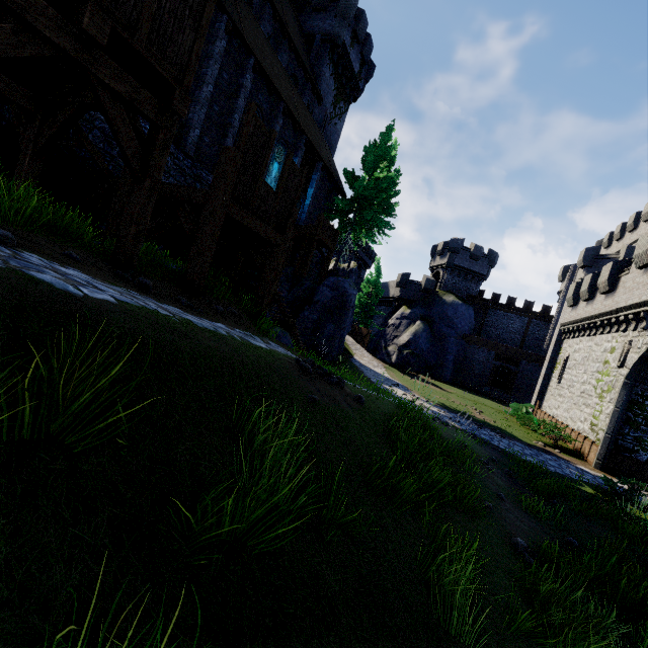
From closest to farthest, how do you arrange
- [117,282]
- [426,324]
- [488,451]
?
[117,282] → [488,451] → [426,324]

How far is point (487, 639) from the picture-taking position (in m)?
3.27

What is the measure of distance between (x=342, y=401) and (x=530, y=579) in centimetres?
364

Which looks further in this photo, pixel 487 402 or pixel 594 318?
pixel 487 402

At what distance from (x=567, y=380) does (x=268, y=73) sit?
90.0 ft

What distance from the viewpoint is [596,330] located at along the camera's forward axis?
2109cm

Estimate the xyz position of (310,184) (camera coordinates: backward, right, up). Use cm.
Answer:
(-2388, -101, 1026)

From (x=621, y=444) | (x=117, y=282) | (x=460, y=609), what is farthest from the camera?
(x=621, y=444)

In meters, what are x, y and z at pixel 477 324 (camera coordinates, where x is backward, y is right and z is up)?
(-43.38, 20.54, -0.07)

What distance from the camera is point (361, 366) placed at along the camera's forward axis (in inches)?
1075

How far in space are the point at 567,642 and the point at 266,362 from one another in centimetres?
475

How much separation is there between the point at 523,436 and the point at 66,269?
2158cm

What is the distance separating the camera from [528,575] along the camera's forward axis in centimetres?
467

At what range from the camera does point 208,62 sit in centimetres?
1359

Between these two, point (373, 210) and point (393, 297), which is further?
point (393, 297)

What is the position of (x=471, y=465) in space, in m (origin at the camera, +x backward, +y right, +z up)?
(-8.56, 3.89, -3.73)

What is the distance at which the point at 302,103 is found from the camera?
73.3 feet

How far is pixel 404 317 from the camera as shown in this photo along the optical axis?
3975 cm

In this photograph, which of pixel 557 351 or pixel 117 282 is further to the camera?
pixel 557 351

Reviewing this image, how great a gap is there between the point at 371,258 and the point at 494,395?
3482 centimetres

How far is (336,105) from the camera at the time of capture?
29.8 metres

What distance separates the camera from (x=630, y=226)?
115 ft

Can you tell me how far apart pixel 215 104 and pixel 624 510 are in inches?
843
